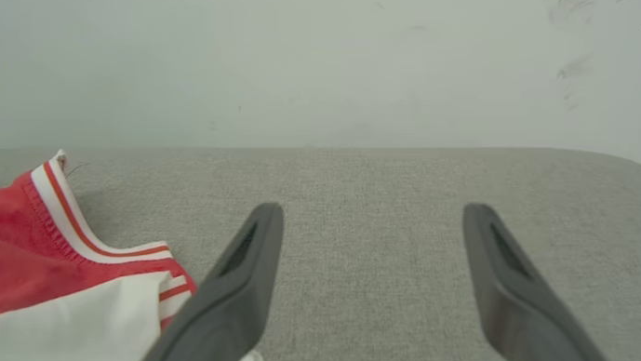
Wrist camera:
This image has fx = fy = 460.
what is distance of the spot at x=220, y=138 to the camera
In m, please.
0.632 m
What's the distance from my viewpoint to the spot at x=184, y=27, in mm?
560 mm
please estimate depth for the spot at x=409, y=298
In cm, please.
24.4 cm
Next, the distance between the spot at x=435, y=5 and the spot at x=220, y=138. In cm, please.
32.6 cm
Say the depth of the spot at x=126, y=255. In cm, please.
27.4 cm
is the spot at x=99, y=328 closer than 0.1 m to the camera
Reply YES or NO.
NO
